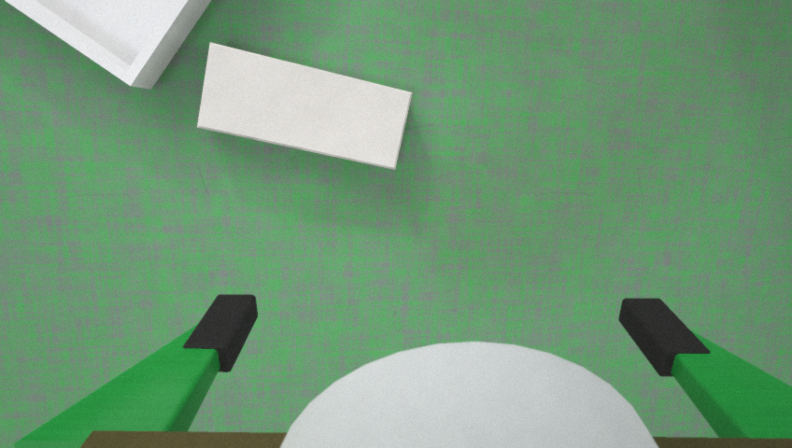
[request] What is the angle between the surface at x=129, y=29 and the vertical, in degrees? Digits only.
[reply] 90
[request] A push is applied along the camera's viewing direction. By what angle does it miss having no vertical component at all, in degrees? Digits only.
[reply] 75
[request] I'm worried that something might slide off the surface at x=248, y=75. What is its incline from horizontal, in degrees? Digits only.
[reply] 0
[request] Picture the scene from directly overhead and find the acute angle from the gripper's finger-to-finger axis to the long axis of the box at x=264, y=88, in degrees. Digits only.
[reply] 12
